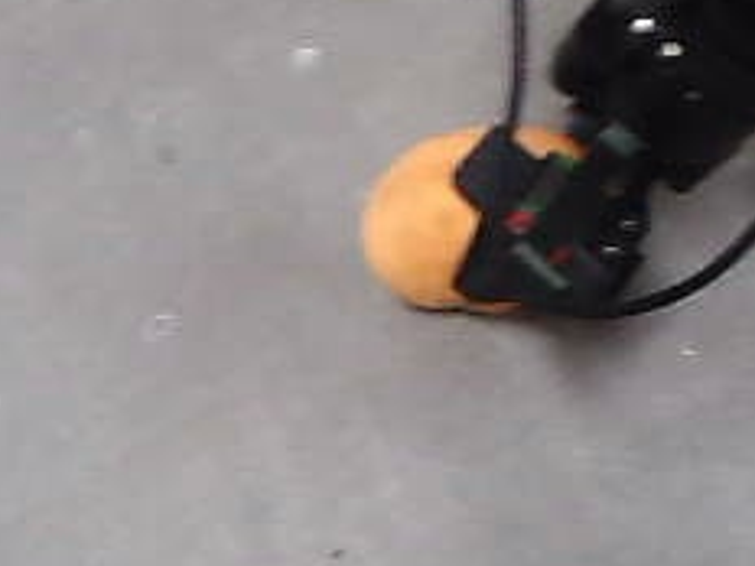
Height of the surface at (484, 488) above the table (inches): 0
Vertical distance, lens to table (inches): 15
